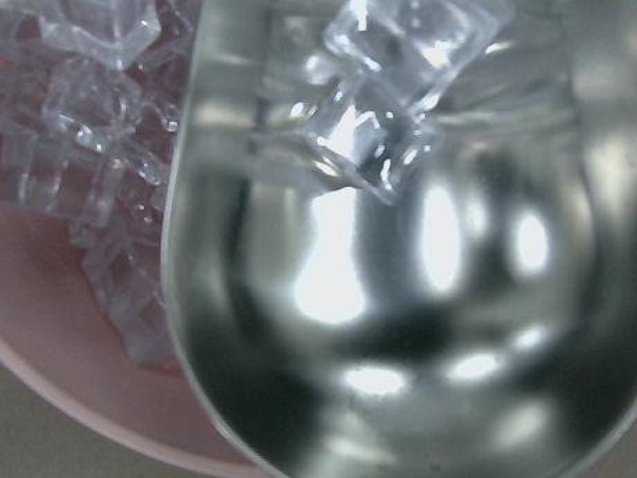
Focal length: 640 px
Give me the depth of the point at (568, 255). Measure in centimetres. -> 13.4 cm
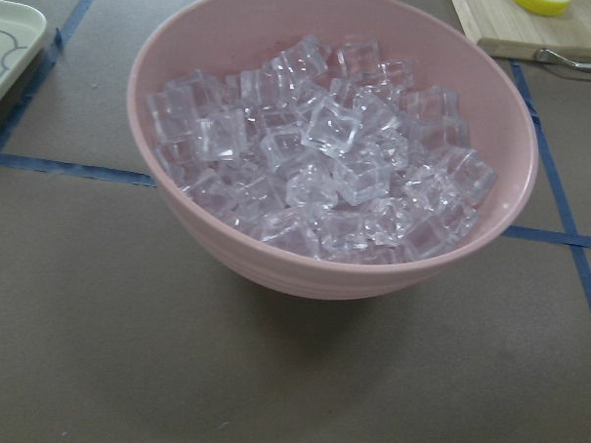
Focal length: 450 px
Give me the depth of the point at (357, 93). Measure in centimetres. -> 28.5 cm
